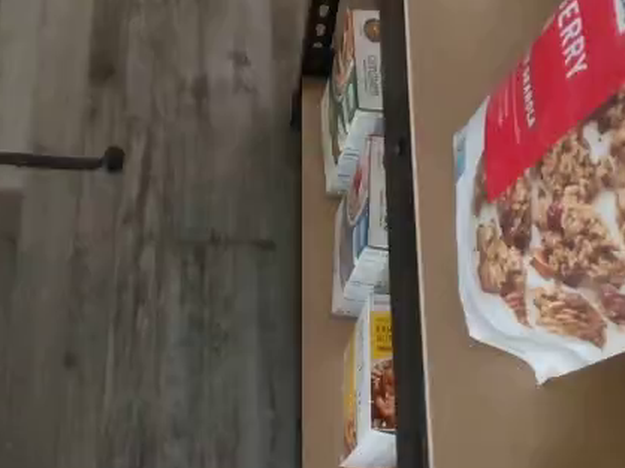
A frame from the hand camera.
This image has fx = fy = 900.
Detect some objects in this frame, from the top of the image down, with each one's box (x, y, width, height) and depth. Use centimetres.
1. small white box: [321, 10, 62, 186]; 94.4 cm
2. small white box: [332, 138, 57, 179]; 88.3 cm

